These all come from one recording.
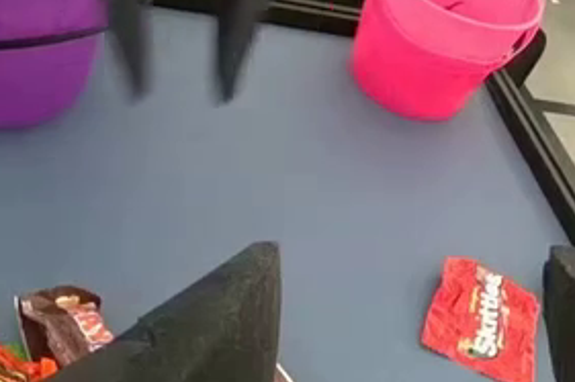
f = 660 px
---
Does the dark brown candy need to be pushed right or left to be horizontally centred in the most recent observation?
right
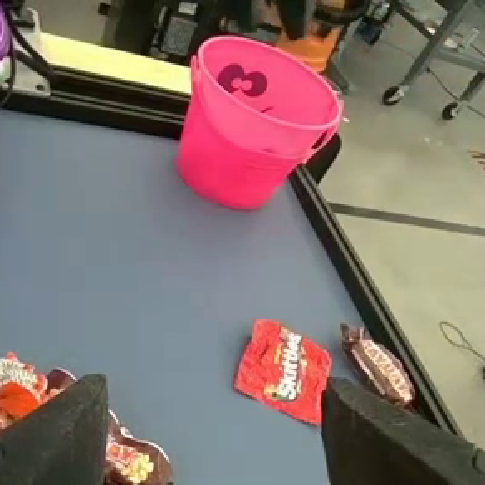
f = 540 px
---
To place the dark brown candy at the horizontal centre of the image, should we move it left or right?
left
